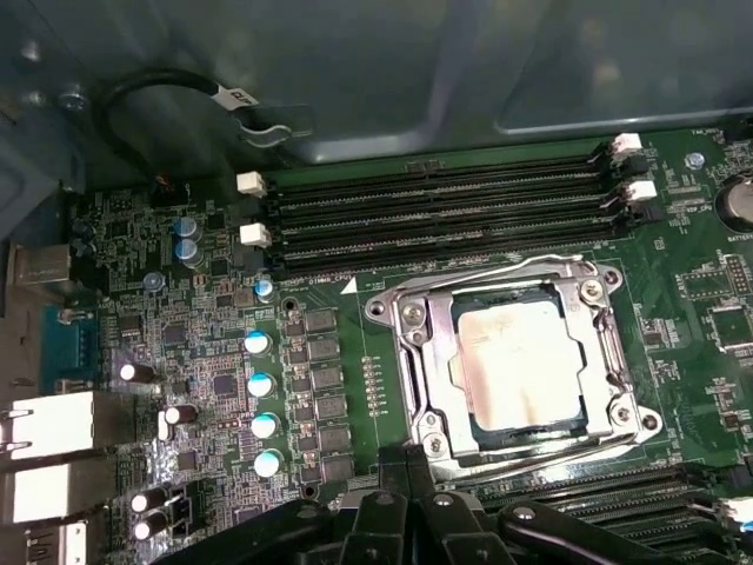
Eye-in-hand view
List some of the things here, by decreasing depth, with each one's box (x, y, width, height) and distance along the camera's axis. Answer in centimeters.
1. black RAM slot: [275, 155, 319, 50], 18.7 cm
2. black RAM slot: [285, 202, 326, 52], 18.6 cm
3. black RAM slot: [282, 225, 342, 52], 18.6 cm
4. black RAM slot: [279, 179, 327, 49], 18.5 cm
5. silver cylindrical capacitor: [173, 217, 29, 24], 17.2 cm
6. silver cylindrical capacitor: [174, 239, 31, 29], 17.0 cm
7. silver cylindrical capacitor: [254, 278, 22, 26], 16.8 cm
8. green motherboard: [72, 129, 681, 434], 16.8 cm
9. silver cylindrical capacitor: [244, 331, 29, 26], 16.3 cm
10. silver cylindrical capacitor: [247, 372, 29, 26], 15.9 cm
11. silver cylindrical capacitor: [251, 412, 29, 27], 15.6 cm
12. silver cylindrical capacitor: [119, 363, 36, 21], 15.5 cm
13. silver cylindrical capacitor: [165, 404, 33, 21], 15.4 cm
14. silver cylindrical capacitor: [254, 450, 30, 28], 15.3 cm
15. silver cylindrical capacitor: [131, 486, 37, 27], 14.6 cm
16. silver cylindrical capacitor: [133, 511, 36, 30], 14.4 cm
17. black cable: [92, 68, 127, 112], 12.8 cm

